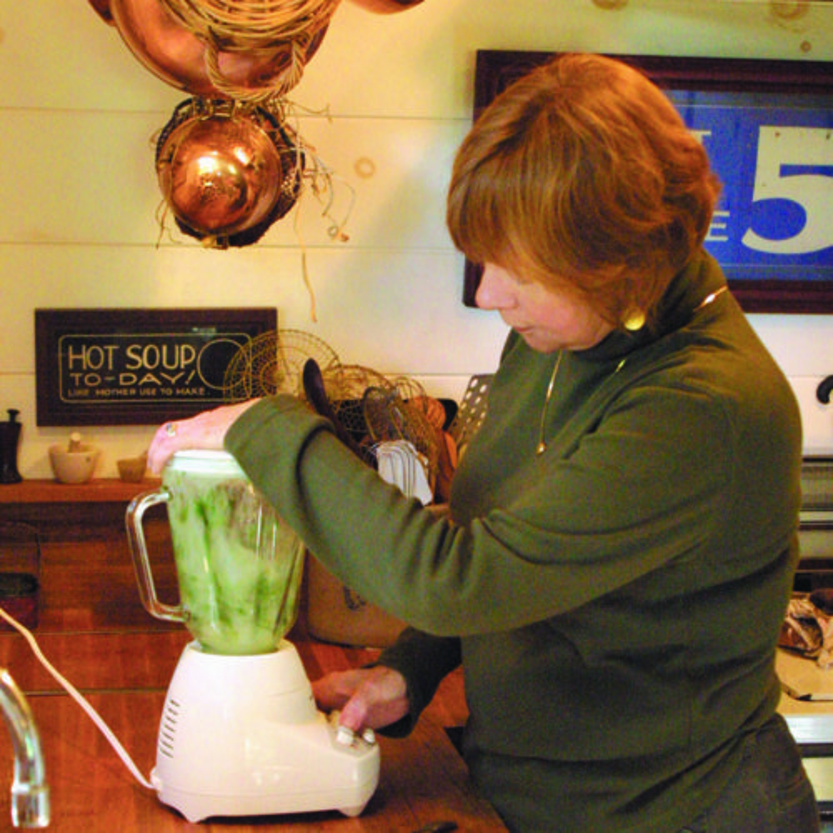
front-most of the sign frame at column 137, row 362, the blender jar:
blender jar
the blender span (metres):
0.37
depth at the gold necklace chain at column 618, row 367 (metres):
1.68
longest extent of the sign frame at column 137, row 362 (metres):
0.36
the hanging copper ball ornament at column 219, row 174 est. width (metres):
0.17
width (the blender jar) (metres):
0.17
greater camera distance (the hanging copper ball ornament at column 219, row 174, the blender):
hanging copper ball ornament
